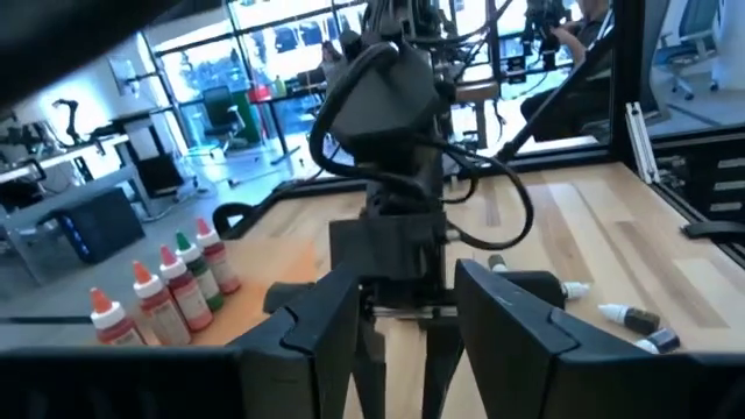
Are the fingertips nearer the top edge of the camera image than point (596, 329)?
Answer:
Yes.
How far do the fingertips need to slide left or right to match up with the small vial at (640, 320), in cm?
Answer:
It comes to 23.0 centimeters to the right.
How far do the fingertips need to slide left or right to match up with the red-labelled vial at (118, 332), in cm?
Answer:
It comes to 27.8 centimeters to the left.
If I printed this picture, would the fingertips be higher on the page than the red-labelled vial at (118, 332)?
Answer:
Yes.
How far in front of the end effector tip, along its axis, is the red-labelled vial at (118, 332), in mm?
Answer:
225 millimeters more.
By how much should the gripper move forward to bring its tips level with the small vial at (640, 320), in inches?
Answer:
About 7.4 inches along the axis.
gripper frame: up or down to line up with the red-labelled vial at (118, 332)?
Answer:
You'd move down.
